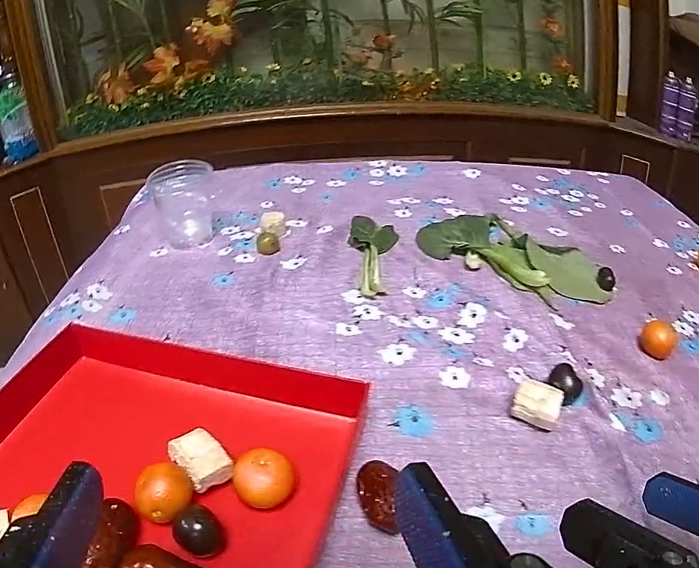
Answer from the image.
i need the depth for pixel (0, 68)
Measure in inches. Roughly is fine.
~43 inches
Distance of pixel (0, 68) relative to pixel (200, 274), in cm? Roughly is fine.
~127 centimetres
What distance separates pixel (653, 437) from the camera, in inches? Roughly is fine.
~11 inches
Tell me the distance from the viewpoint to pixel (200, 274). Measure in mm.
~476 millimetres
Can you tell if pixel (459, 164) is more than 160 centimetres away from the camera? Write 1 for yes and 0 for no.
0
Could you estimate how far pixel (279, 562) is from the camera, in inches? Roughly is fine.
~8 inches
